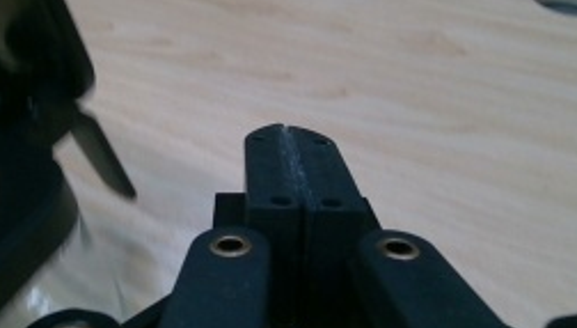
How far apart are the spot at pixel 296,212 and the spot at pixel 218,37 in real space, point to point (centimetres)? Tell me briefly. Straight line: 24.6 cm.
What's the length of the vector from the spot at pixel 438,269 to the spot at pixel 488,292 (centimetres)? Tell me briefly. Roughly 13.2 cm in a straight line.
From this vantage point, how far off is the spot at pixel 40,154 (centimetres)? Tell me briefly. 12.2 cm, roughly.
